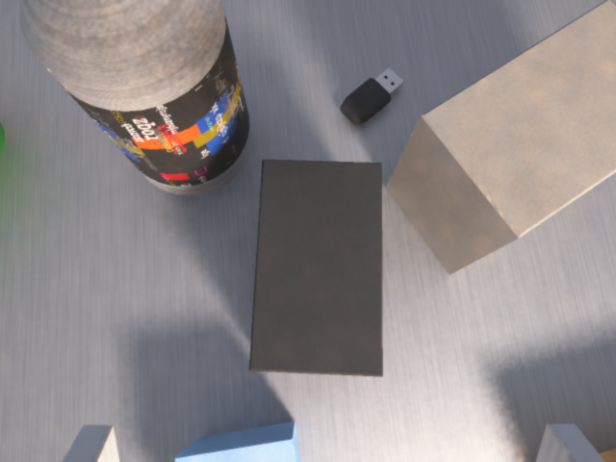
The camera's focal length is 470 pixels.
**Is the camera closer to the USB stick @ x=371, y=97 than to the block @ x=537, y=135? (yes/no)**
no

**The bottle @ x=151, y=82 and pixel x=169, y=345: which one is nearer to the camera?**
The bottle @ x=151, y=82, by the look of it.

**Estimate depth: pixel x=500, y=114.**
It's 175 mm away.

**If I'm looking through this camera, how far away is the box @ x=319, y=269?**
It's roughly 174 mm from the lens.

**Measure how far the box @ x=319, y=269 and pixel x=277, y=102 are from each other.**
Roughly 129 mm.

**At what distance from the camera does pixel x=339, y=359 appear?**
Close to 166 mm.

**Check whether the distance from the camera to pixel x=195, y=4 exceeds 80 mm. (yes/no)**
yes

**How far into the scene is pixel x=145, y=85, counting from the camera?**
It's 151 mm away.

